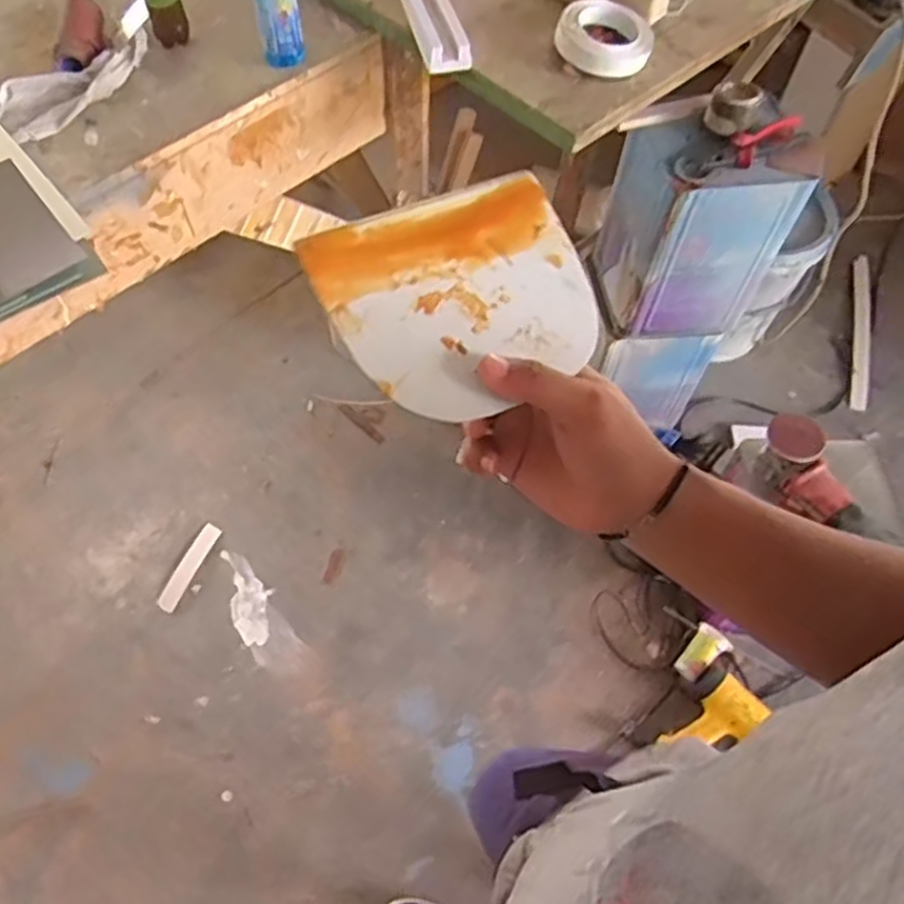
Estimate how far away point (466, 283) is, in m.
0.38
